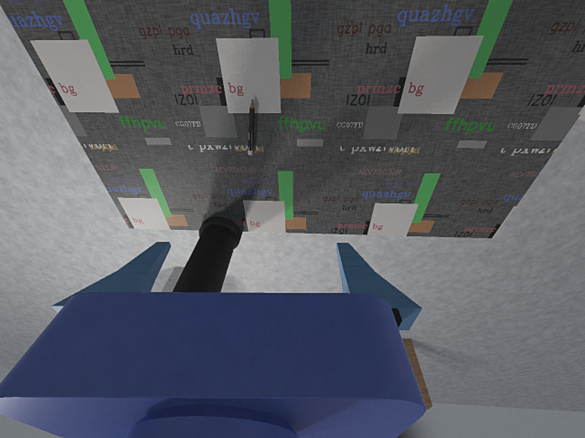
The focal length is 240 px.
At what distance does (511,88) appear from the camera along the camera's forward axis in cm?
34.2

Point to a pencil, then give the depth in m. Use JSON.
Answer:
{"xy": [250, 129], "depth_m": 0.390}

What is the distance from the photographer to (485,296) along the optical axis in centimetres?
202.0

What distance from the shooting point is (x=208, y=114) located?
1.269 feet

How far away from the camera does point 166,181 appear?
0.47 meters

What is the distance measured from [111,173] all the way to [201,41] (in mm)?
304

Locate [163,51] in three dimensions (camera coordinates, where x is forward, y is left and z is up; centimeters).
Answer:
(33.7, 17.9, 23.2)

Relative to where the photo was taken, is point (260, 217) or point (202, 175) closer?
point (202, 175)

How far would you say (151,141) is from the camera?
0.42 m

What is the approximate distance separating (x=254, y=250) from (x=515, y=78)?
5.425ft

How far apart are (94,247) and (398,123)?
2311 millimetres

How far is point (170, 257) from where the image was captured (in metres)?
1.92

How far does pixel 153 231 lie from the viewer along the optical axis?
1748mm

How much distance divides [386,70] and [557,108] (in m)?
0.26

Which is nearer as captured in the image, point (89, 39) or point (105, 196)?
point (89, 39)

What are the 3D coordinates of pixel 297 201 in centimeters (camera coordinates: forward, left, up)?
(48.3, -1.0, 3.5)

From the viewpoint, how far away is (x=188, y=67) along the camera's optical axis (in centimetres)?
34.8
